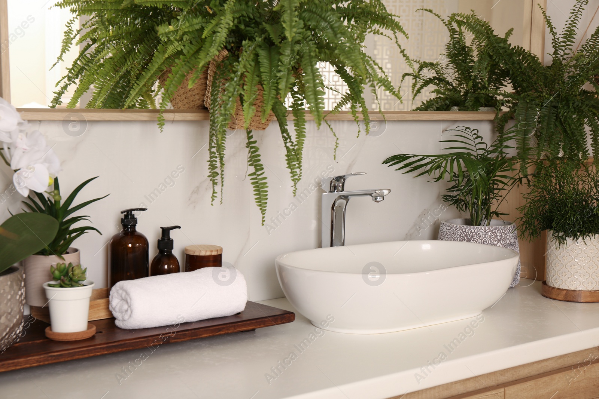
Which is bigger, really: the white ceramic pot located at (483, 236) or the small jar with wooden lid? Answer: The white ceramic pot
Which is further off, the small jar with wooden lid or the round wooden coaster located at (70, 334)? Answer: The small jar with wooden lid
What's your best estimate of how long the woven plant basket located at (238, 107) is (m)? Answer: 0.18 m
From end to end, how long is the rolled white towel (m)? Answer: 0.27 m
